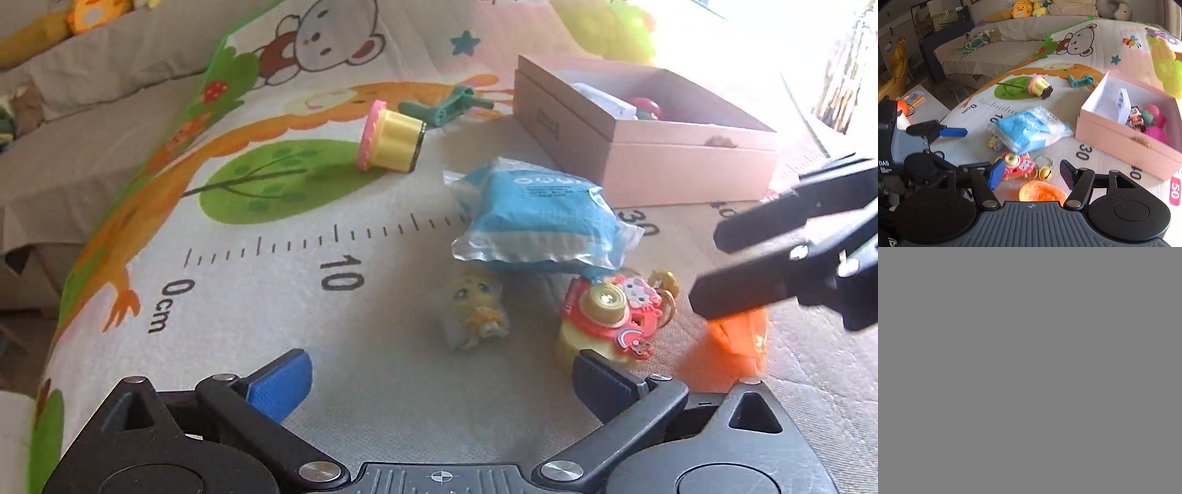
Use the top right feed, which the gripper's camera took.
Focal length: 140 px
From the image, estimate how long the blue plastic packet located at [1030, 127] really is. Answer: 12.9 centimetres
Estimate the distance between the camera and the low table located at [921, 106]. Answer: 69.2 centimetres
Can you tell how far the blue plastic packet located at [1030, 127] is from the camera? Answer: 21.3 centimetres
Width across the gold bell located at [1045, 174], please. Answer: 1.9 centimetres
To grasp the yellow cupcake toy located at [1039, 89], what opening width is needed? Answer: 5.8 centimetres
